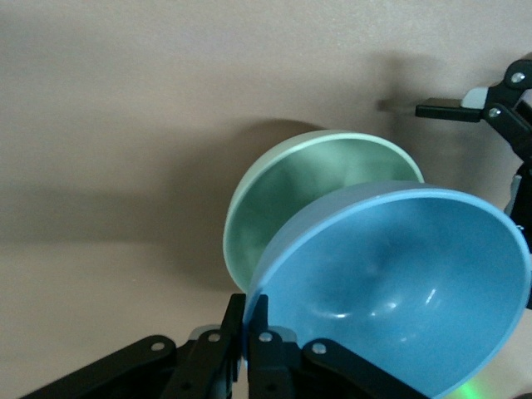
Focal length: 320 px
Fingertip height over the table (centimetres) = 9.7
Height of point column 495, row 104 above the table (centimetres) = 6.3
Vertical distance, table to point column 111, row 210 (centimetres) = 0.0
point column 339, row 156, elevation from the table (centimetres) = 2.0
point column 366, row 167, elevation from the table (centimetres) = 2.9
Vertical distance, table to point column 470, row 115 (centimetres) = 5.3
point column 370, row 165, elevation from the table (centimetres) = 3.1
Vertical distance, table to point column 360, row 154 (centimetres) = 3.0
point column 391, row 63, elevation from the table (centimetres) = 0.0
